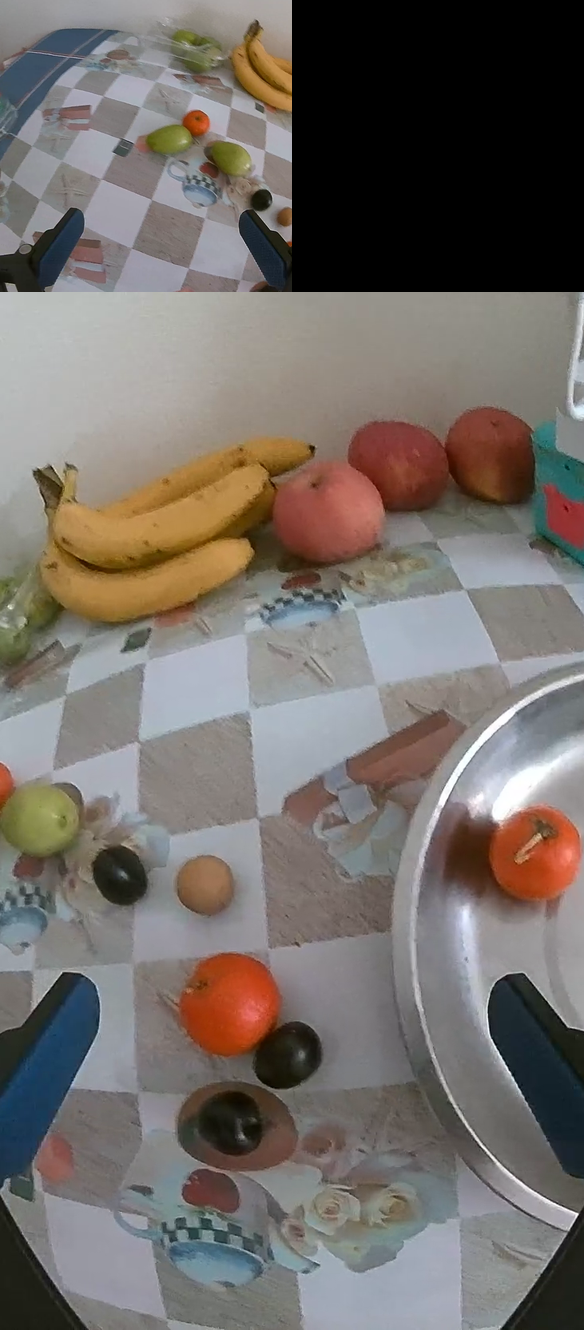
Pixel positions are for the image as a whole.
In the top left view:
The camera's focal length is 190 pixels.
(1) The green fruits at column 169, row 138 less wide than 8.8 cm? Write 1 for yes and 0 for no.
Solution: 1
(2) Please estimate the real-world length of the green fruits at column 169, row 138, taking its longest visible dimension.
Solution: It's about 5.5 cm long.
